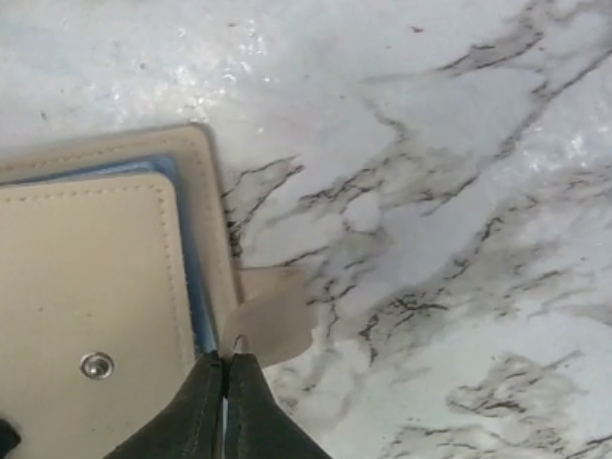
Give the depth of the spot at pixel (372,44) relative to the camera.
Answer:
The depth is 14.6 centimetres.
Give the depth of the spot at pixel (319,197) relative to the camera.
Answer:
The depth is 15.9 centimetres.
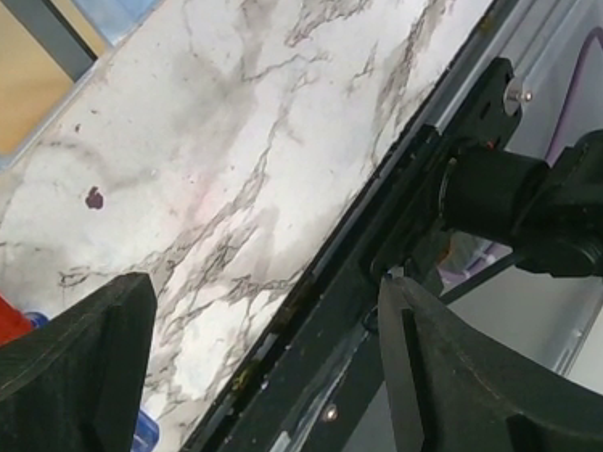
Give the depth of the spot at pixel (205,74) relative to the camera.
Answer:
The depth is 27.4 centimetres.
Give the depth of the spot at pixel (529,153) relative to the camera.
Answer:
The depth is 56.1 centimetres.
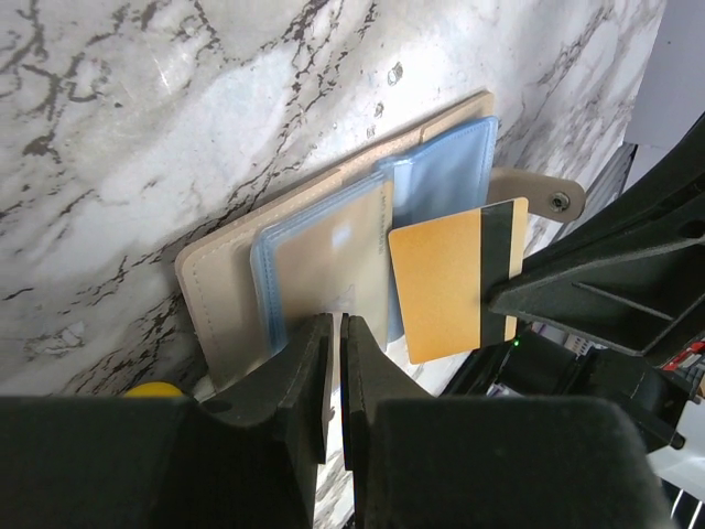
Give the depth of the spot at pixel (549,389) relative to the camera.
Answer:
The depth is 39.1 centimetres.
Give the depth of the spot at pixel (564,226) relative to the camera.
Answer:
The depth is 45.7 centimetres.
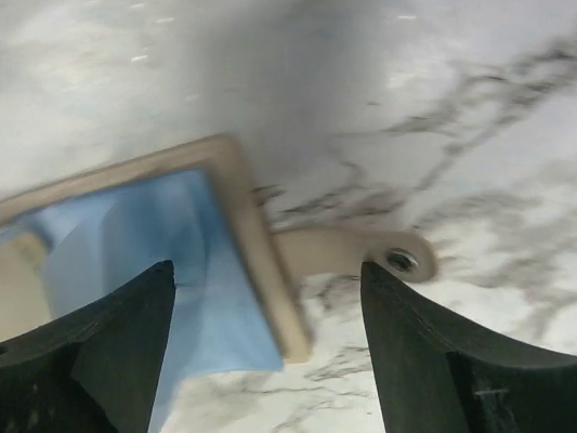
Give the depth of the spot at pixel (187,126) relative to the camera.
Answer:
The depth is 13.4 centimetres.
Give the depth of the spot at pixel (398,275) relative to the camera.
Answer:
The depth is 16.5 centimetres.
